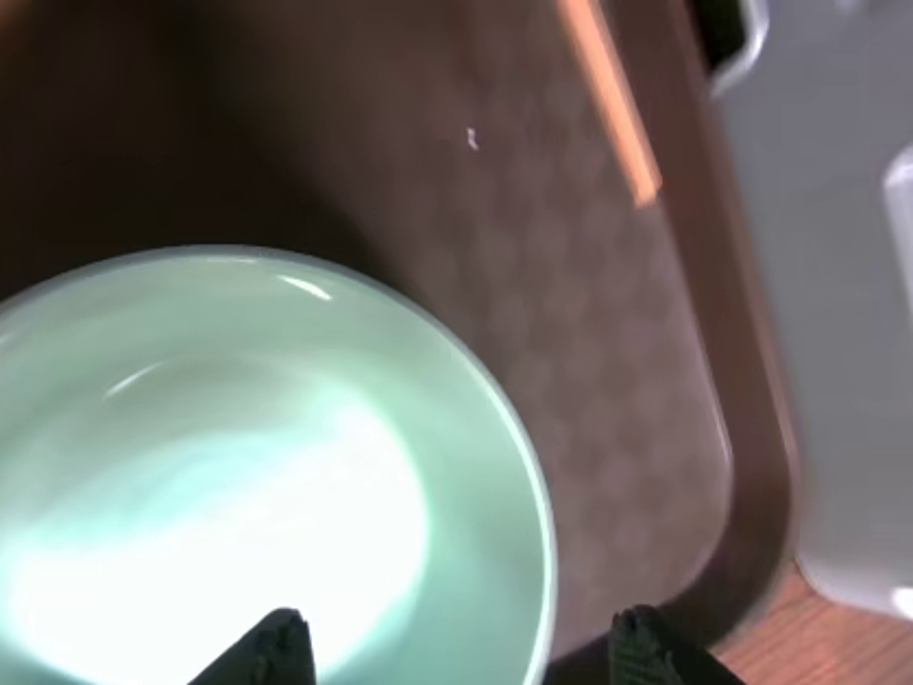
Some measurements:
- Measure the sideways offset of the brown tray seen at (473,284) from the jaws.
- For the brown tray seen at (473,284): 0.5 cm to the right.
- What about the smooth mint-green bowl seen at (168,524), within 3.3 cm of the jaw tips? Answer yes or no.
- No.
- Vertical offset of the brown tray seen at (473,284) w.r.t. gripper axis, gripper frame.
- I'd say 1.6 cm up.
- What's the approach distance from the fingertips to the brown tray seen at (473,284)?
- 11.0 cm.
